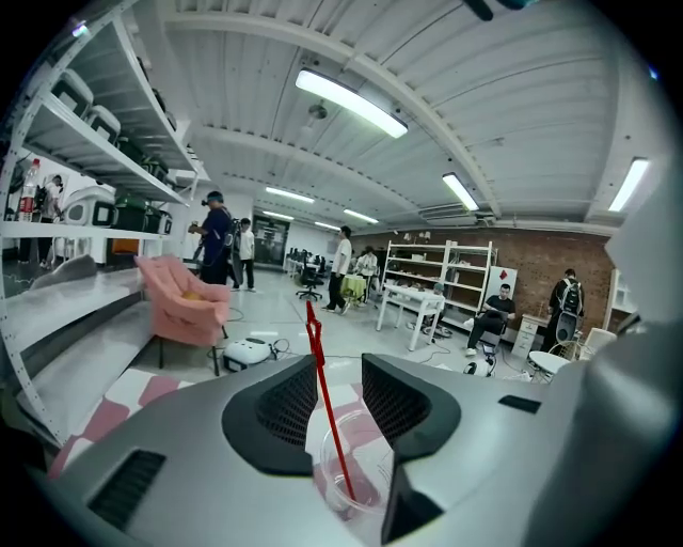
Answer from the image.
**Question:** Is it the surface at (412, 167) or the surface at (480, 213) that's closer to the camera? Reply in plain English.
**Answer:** The surface at (412, 167) is closer.

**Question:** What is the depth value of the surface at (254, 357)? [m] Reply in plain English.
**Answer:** 1.07 m.

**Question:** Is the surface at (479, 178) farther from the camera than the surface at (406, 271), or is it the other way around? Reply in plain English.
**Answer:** It would be the surface at (406, 271).

